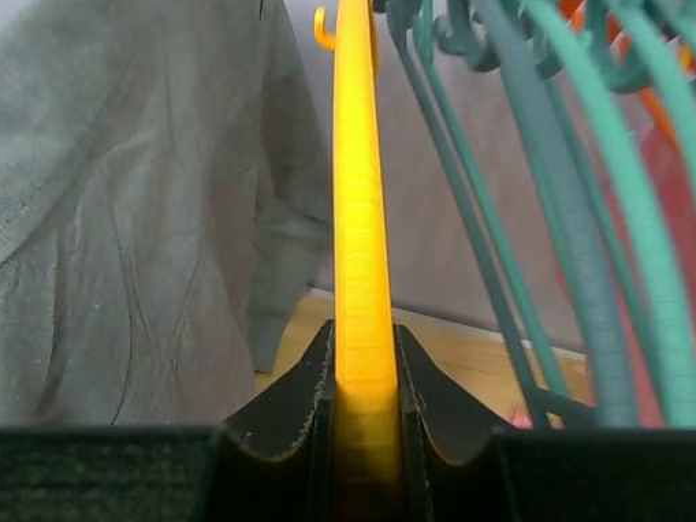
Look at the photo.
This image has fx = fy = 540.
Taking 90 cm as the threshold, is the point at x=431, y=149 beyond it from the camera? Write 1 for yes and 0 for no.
0
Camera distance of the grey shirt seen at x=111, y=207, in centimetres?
18.0
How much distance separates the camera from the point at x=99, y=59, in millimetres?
167
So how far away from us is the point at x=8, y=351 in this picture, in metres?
0.149
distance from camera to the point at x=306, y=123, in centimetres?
50.0
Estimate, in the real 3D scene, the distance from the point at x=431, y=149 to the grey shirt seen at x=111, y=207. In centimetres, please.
36.7
